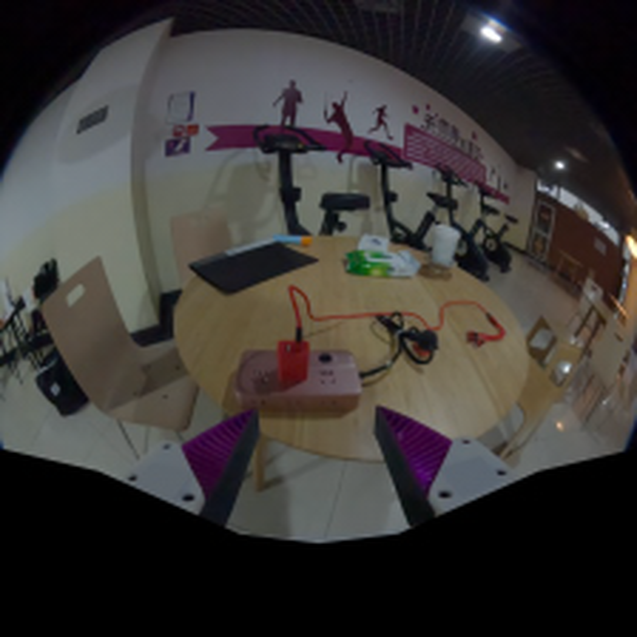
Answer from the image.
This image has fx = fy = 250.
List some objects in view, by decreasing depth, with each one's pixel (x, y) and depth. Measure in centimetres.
- black exercise bike: [285, 143]; 138.7 cm
- wooden chair: [194, 237]; 124.4 cm
- green wipes package: [362, 263]; 66.7 cm
- white cup: [445, 240]; 66.5 cm
- black laptop: [226, 271]; 62.7 cm
- black power cord: [419, 345]; 40.0 cm
- pink power strip: [331, 385]; 30.1 cm
- red charger: [291, 356]; 28.3 cm

